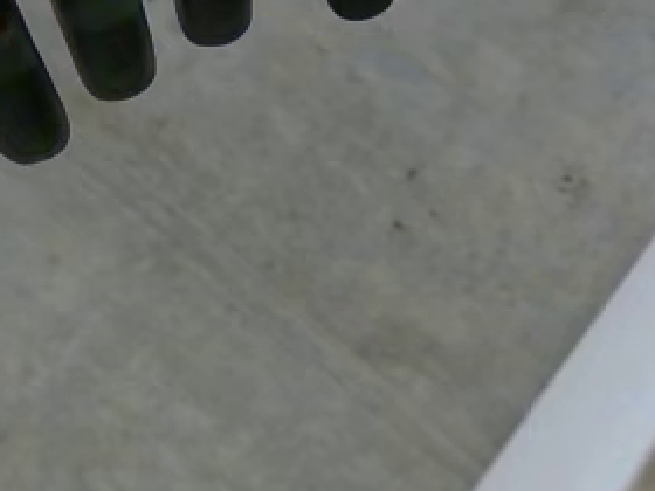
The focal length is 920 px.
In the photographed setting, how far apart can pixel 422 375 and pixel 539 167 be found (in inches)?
7.05

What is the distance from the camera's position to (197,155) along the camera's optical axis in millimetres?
633

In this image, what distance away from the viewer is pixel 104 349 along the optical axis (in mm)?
591

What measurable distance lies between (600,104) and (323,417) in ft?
1.04

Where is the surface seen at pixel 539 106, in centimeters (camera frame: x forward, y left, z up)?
(68.6, -15.7, 10.2)

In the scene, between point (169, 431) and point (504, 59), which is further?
point (504, 59)

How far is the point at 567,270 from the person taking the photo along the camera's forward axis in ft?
2.16

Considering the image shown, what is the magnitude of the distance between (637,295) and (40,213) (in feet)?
1.29

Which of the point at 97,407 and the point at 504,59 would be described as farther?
the point at 504,59

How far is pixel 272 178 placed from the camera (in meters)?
0.64

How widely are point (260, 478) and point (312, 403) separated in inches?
2.34

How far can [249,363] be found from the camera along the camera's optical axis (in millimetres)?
604

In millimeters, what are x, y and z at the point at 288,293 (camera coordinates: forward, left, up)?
(621, 25, -33)

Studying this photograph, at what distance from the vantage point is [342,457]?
0.60 m

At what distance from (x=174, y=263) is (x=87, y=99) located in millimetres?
123

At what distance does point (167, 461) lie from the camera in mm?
580

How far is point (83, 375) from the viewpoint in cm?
58.5

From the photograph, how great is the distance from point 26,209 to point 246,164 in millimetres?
145

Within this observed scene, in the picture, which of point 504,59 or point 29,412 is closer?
point 29,412

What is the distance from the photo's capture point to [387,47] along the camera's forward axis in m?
0.68

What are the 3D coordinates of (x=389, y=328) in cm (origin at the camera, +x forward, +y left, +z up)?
(62.6, -4.3, -5.8)
